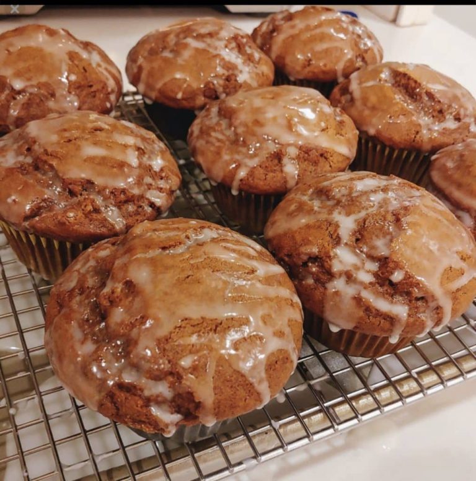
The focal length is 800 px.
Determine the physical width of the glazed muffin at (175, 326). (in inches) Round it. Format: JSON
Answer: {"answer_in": 3}
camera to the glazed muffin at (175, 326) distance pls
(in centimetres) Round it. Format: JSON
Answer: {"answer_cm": 26}
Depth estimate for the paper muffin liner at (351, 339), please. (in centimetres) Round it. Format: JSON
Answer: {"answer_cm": 30}
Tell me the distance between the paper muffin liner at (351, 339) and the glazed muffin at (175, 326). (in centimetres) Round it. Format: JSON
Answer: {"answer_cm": 8}
